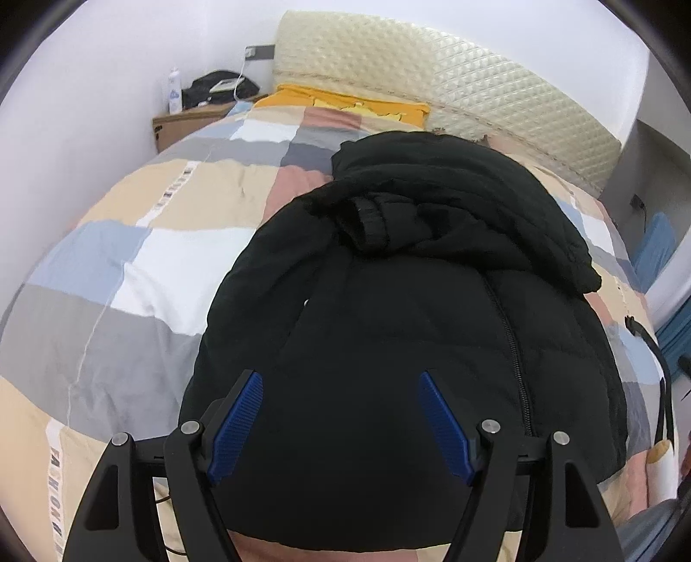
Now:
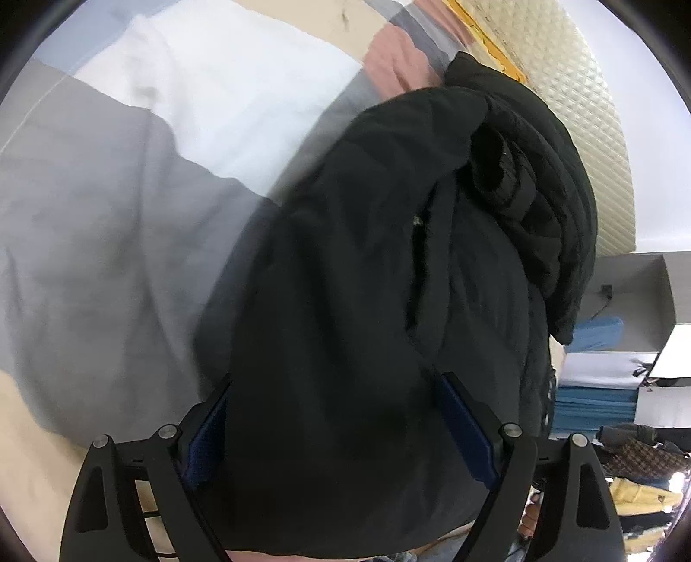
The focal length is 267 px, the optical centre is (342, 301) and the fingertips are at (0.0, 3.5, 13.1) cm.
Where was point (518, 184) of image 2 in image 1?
[384, 219]
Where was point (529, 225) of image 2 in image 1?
[439, 233]
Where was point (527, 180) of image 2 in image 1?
[396, 208]
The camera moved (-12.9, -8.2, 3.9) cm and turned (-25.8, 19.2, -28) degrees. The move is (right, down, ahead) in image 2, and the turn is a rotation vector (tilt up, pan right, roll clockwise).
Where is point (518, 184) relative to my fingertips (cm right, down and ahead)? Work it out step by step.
Match in image 1: (384, 219)
Lens distortion: too large to triangulate
Depth by eye ~ 18.1 cm
Right of the camera ~ 15.6 cm
Down from the camera ~ -10.3 cm
Offset = (right, down, depth) - fingertips = (15.6, -10.3, 18.1) - (0.0, 3.5, 13.1) = (15.6, -13.8, 5.0) cm
If I closed now, would that point be between the fingertips? no
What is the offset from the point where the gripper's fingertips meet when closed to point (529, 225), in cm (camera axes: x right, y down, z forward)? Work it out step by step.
Match in image 1: (439, 233)
Lens distortion: too large to triangulate
Depth by eye ~ 22.4 cm
Right of the camera ~ 19.9 cm
Down from the camera ~ -8.0 cm
Offset = (right, down, depth) - fingertips = (19.9, -8.0, 22.4) - (0.0, 3.5, 13.1) = (19.9, -11.5, 9.3) cm
If I closed now, would that point be between the fingertips? no
